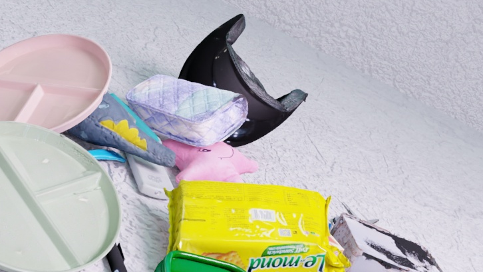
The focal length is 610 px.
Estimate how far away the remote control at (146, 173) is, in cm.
100.4
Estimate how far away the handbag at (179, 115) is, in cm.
108.7
